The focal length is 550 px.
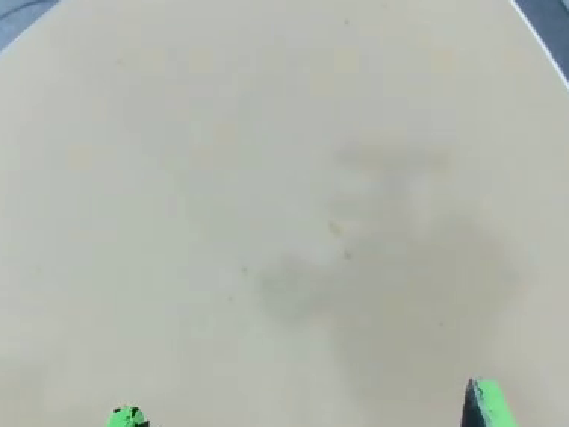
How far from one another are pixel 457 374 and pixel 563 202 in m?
0.165

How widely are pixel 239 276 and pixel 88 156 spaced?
175mm

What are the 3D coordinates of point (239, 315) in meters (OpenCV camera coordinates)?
(-0.035, 0.082, 0.438)

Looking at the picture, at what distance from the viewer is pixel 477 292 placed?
419mm

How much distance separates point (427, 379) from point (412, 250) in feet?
0.334

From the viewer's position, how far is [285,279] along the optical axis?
0.437 meters

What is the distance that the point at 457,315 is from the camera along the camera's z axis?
0.419 meters

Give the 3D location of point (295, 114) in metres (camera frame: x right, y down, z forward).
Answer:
(0.010, -0.082, 0.451)

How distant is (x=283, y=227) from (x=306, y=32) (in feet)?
0.552

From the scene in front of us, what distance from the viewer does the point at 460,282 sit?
1.383 ft

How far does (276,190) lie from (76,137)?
0.622ft

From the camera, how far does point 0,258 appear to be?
0.474 meters

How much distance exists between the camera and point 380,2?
45.4 cm

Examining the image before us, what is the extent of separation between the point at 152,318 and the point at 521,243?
311 millimetres

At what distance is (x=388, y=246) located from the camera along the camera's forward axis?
16.96 inches

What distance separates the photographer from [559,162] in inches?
16.63

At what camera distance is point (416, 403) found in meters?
0.414

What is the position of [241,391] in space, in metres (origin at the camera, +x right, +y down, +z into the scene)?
(-0.033, 0.144, 0.431)
